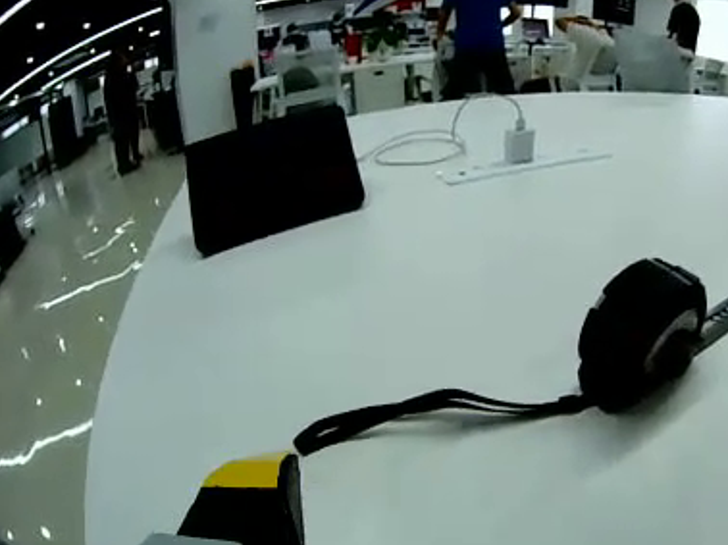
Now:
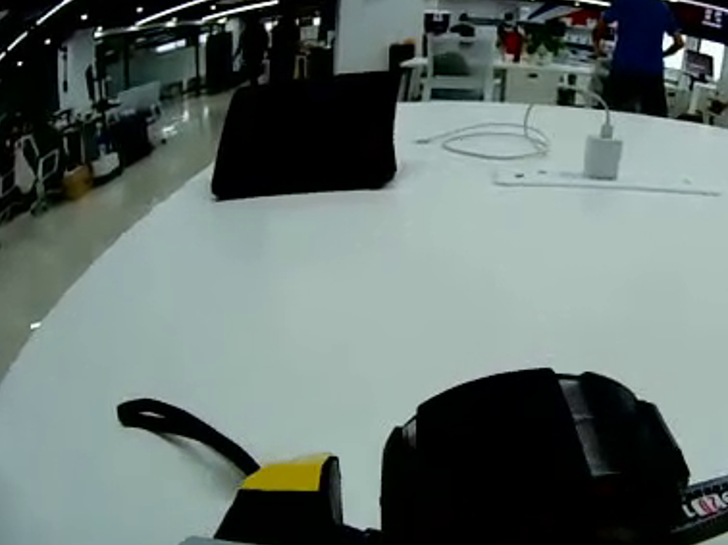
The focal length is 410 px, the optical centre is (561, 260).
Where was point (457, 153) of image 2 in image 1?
[391, 165]
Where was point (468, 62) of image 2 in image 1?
[315, 73]
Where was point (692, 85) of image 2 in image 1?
[530, 50]
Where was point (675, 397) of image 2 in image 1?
hidden
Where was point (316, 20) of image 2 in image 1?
[149, 62]
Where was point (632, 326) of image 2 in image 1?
[608, 256]
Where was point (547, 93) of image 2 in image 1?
[396, 87]
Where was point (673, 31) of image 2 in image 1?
[508, 3]
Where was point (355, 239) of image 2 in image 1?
[377, 252]
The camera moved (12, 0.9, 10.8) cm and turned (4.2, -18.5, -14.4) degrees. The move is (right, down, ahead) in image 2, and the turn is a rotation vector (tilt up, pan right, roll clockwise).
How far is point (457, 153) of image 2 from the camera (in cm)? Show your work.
In image 1: (391, 165)
Lens distortion: too large to triangulate
Depth ≈ 54.3 cm
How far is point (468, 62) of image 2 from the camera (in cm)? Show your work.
In image 1: (315, 73)
Lens distortion: too large to triangulate
Depth ≈ 274.2 cm
